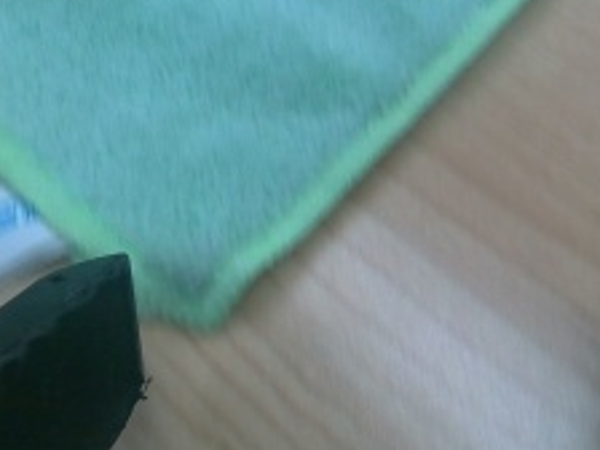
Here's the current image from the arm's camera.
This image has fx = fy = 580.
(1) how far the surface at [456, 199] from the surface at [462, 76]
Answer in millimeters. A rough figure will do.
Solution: 35 mm
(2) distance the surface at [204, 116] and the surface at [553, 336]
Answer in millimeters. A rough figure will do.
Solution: 91 mm
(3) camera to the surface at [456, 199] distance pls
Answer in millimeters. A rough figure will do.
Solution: 124 mm
